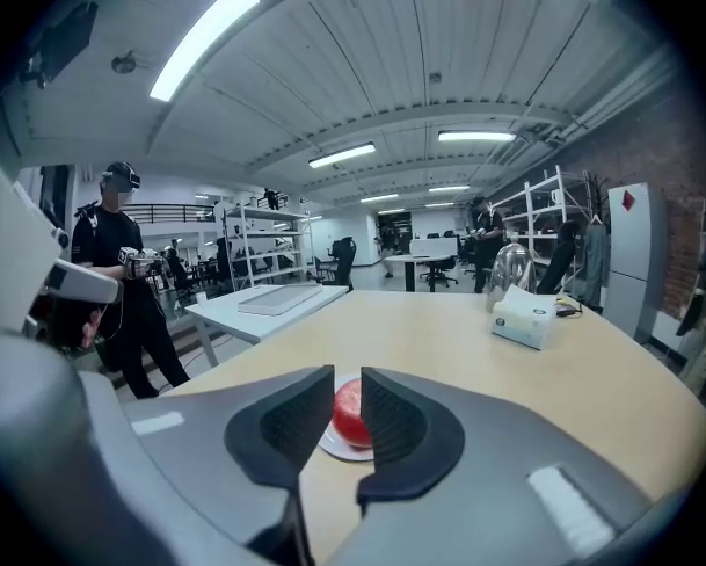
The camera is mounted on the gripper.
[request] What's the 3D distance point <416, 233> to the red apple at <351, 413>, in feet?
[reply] About 18.0 feet
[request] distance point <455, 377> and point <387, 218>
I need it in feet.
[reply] About 17.4 feet
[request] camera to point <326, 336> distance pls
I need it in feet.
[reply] About 1.5 feet
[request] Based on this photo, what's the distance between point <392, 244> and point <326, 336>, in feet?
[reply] About 16.1 feet
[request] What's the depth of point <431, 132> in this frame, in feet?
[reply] About 7.6 feet
